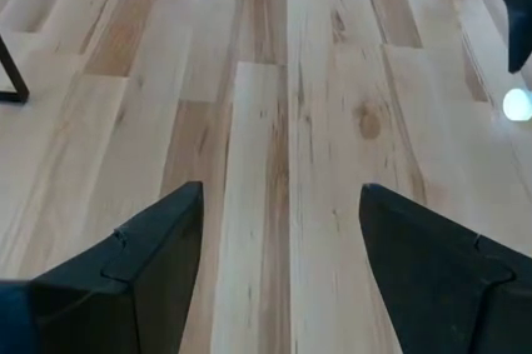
The bottle at (527, 104): left or right of the hand? -> Right.
How far ahead of the fingertips, along the approach axis, is the bottle at (527, 104)? -> Roughly 0.213m.
